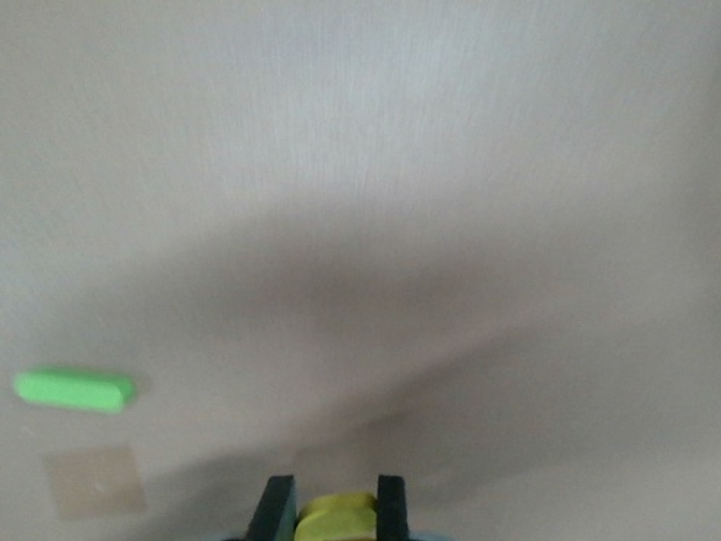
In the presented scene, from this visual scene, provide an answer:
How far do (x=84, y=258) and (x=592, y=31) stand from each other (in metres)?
0.161

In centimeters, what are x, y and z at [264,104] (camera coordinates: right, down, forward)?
(-2.7, -4.7, 16.5)

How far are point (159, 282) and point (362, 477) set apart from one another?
88 millimetres

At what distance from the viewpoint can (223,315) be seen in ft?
0.568

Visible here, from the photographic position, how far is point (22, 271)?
17.4 centimetres

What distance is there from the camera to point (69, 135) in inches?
6.64

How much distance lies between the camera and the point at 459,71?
0.162m

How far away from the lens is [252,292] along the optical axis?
0.172 metres

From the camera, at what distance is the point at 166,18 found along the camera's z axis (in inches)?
6.44

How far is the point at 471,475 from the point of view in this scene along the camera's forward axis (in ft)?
0.577

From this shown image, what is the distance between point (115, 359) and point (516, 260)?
127 millimetres

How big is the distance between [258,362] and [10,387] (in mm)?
80

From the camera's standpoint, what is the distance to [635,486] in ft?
0.571

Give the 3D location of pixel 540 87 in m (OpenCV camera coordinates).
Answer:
(0.051, -0.052, 0.161)

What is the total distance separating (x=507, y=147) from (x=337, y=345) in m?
0.077

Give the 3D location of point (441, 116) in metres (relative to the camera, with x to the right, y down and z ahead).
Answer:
(0.023, -0.044, 0.164)

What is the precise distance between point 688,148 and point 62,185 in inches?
7.17

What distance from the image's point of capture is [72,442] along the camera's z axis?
180 millimetres
